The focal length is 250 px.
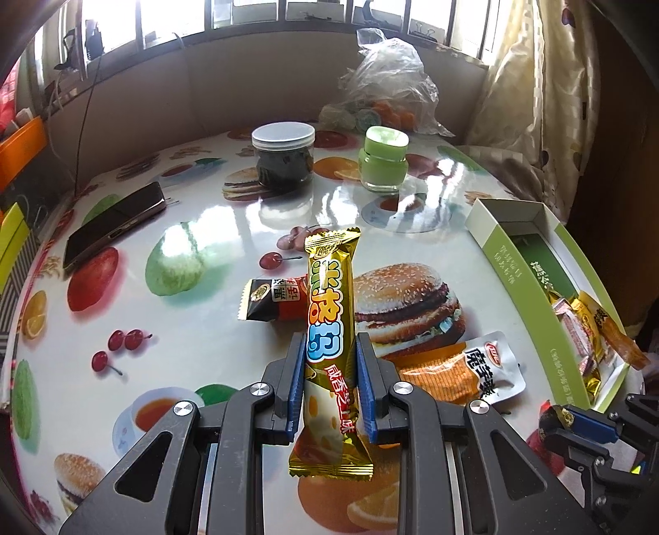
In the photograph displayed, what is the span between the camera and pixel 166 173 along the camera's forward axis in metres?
0.299

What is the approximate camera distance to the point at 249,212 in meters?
0.241

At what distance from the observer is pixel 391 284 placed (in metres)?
0.194

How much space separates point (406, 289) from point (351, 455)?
13.5 centimetres

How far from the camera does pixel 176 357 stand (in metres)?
0.146

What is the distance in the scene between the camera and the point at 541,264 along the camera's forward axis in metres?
0.215

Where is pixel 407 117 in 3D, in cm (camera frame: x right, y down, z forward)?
(14.1, -28.4, 37.2)

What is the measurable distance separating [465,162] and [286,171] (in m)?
0.309

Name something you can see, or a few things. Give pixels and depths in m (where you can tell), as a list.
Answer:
- clear plastic bag [387, 86]
- desk [230, 230]: 0.223 m
- phone [115, 224]: 0.214 m
- green-edged box [523, 288]: 0.171 m
- white lid [283, 133]: 0.238 m
- long gold snack bar [329, 329]: 0.110 m

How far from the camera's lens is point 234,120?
0.405 metres

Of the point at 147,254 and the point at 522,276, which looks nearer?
the point at 522,276

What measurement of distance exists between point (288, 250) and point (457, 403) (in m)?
0.173

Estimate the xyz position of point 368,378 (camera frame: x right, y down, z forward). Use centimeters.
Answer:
(1.4, 3.6, 8.5)

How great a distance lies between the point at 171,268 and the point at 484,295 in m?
0.274

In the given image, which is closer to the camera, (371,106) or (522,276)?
(522,276)

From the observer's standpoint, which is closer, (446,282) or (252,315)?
(252,315)

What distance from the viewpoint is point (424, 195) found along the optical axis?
27.8 cm

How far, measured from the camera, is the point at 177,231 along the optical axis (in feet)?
0.722
